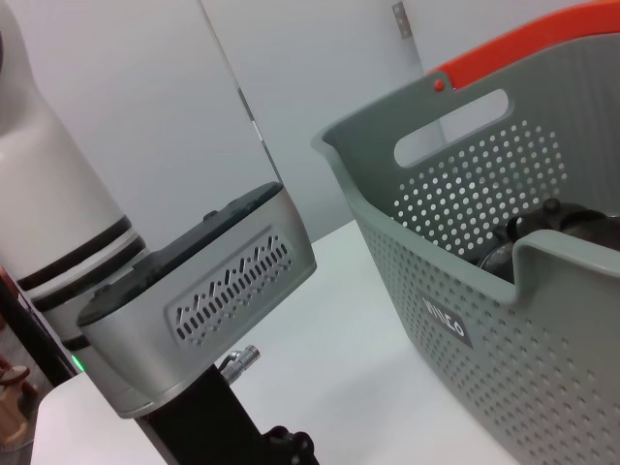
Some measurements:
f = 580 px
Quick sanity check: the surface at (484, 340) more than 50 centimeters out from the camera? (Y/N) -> N.
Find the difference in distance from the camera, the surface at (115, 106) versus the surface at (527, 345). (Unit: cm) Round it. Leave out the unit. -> 47
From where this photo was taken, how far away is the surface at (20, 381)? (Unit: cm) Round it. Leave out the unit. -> 219
